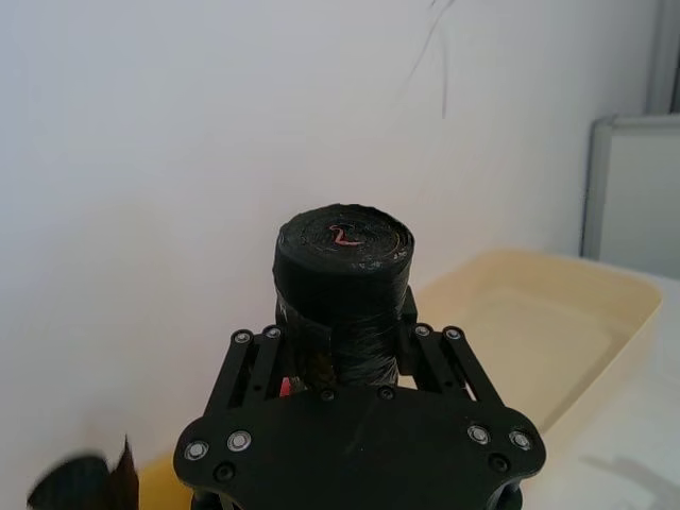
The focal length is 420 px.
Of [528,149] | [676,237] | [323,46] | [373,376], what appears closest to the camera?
[373,376]

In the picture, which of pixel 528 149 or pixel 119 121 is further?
pixel 528 149

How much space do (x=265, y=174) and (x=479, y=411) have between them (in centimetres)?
33.1

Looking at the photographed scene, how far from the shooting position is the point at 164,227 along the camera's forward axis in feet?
1.158

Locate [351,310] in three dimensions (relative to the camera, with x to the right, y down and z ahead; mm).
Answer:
(4, 18, 142)

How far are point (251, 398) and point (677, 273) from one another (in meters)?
1.255

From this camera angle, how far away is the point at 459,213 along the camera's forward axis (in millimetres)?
673

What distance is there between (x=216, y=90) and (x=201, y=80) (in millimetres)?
15

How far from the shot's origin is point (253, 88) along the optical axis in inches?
14.67

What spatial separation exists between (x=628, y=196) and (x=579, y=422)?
0.876 metres

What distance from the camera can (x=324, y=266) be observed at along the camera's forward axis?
0.457ft

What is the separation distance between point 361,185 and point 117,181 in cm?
26.2

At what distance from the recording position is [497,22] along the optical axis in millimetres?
595

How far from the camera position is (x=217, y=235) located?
38.6 centimetres

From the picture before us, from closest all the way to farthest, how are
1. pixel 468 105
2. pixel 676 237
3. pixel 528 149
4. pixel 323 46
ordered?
pixel 323 46 → pixel 468 105 → pixel 528 149 → pixel 676 237

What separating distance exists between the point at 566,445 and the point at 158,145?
46.0 centimetres

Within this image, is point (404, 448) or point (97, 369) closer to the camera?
point (404, 448)

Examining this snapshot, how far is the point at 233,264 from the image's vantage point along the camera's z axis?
405mm

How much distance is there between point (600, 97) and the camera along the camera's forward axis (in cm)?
100.8

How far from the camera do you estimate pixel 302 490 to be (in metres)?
0.092

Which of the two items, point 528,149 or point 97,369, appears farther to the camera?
point 528,149

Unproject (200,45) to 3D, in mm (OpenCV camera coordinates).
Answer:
(-112, -170, 333)

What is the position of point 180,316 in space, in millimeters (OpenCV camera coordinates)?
(-146, 55, 384)
